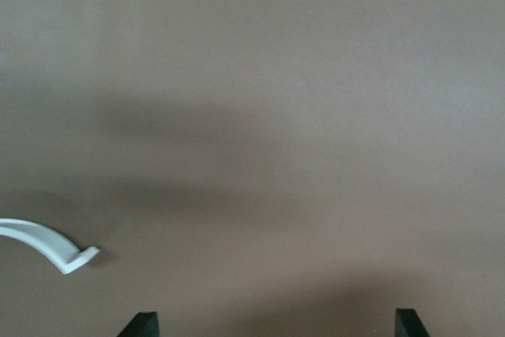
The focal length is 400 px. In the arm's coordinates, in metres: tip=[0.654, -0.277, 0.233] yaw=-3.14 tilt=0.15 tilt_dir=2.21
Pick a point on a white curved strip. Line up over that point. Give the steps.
White curved strip: at (62, 253)
Spot straight below the gripper: (272, 180)
Gap right in the picture: about -0.205 m
Gap up in the picture: about -0.060 m
Picture right, in the arm's axes = (cos(yaw), sin(yaw)) = (cos(-3.14), sin(-3.14)) = (-1.000, -0.002)
Picture up, in the arm's axes = (-sin(yaw), cos(yaw)) = (0.002, -1.000)
Move = gap right * picture right + gap up * picture up = -0.205 * (-1.000, -0.002) + (-0.060) * (0.002, -1.000) = (0.205, 0.060) m
New position = tip + move = (0.654, -0.277) + (0.205, 0.060) = (0.859, -0.217) m
Length of the move = sqrt(0.205^2 + 0.060^2) = 0.214 m
Already lined up (within 0.02 m)? 0.214 >= 0.02, so no
